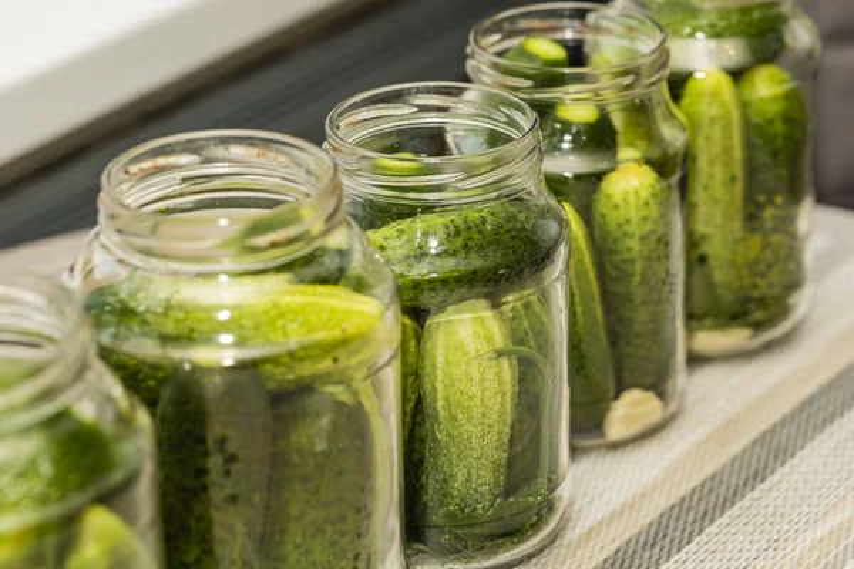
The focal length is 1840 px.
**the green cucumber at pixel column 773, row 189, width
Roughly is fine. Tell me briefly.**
About 28 mm.

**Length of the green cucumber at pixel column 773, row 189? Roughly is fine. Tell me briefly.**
About 114 mm, I think.

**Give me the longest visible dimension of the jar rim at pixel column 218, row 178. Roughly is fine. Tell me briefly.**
Maybe 83 mm.

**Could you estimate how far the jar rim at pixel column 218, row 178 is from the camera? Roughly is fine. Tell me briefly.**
Close to 655 mm.

